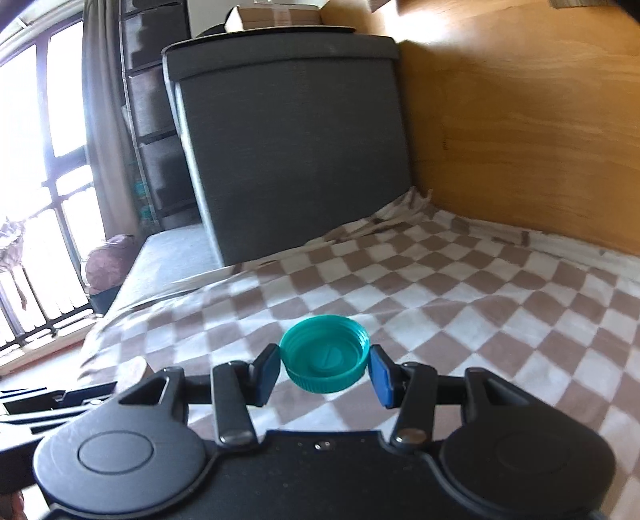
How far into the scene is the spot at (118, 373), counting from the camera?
About 24.6 centimeters.
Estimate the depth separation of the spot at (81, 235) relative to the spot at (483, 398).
About 128.1 centimeters.
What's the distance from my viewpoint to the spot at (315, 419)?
About 18.4 centimeters.
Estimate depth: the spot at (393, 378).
About 9.6 centimeters.
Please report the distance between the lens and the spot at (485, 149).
About 35.2 centimeters.
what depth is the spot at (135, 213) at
About 131.5 centimeters.
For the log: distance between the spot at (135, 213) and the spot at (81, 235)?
About 49.7 centimeters.
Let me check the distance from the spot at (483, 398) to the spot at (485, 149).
About 39.9 centimeters.
